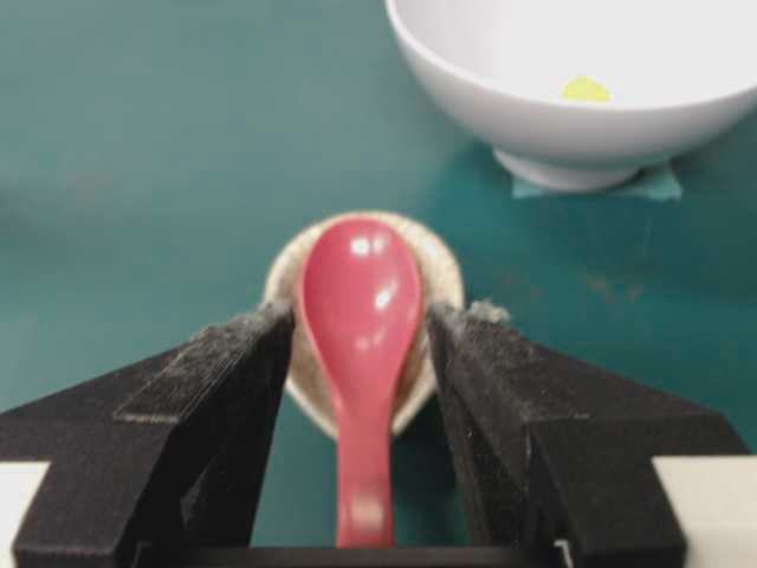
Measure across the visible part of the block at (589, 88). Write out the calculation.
True span ≈ 1.8 cm
Edges: (563, 88), (606, 88)
Span in the image = 606 - 563 = 43 px
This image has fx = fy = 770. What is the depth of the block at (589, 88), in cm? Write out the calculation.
Distance = focal length * true span / span in the image = 770 * 1.8 / 43 = 32.2 cm
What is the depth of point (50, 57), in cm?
40.9
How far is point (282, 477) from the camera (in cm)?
22.8
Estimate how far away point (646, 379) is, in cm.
24.6
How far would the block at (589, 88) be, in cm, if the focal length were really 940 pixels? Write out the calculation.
Distance = focal length * true span / span in the image = 940 * 1.8 / 43 = 39.3 cm
